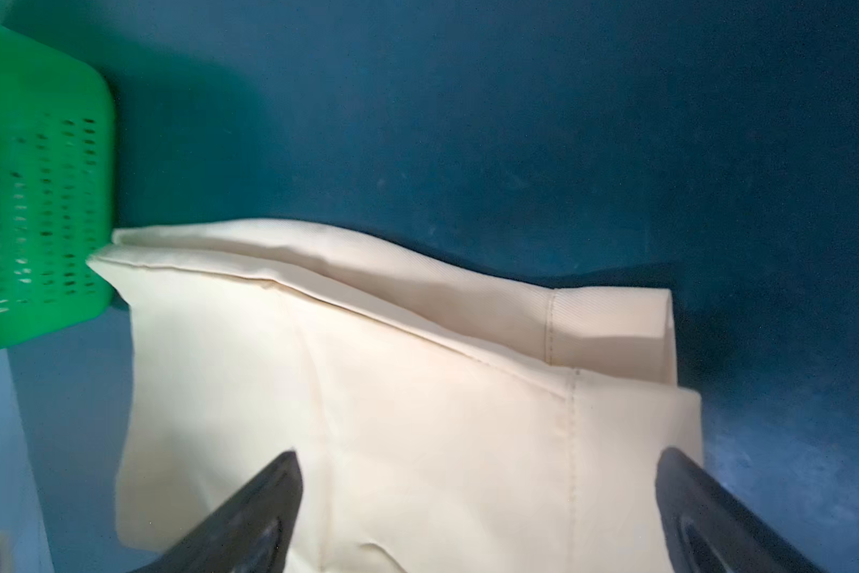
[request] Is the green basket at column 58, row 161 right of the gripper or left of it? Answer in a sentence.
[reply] To line up with the green basket at column 58, row 161, the gripper must shift left.
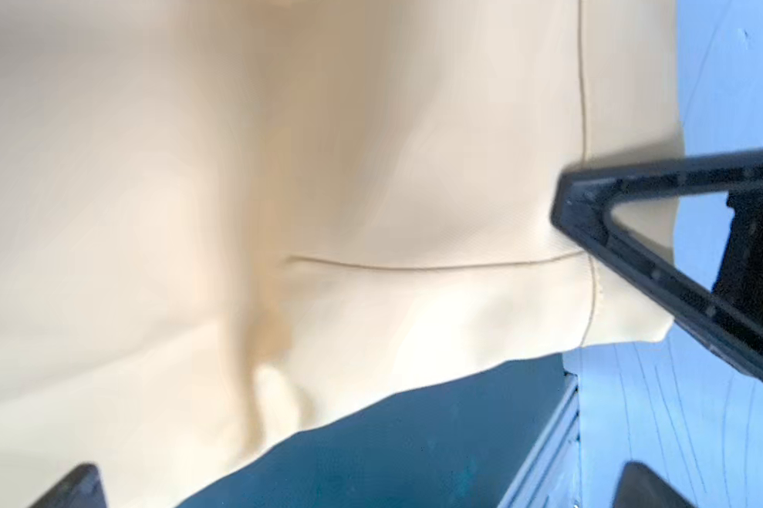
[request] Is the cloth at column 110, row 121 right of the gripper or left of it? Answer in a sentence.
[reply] To line up with the cloth at column 110, row 121, the gripper must shift left.
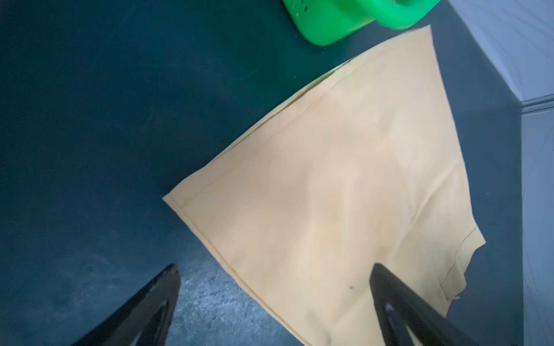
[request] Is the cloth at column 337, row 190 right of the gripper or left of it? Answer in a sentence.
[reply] To line up with the cloth at column 337, row 190, the gripper must shift right.
